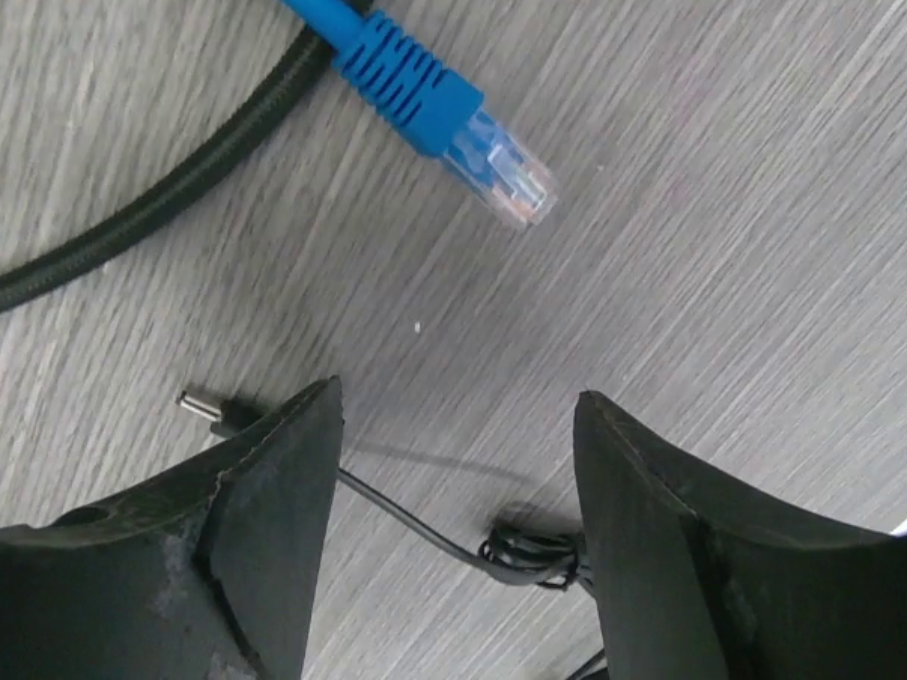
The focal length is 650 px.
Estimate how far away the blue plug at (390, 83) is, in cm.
9.8
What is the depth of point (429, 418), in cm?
17.0
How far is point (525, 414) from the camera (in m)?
0.179
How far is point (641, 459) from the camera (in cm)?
9.6
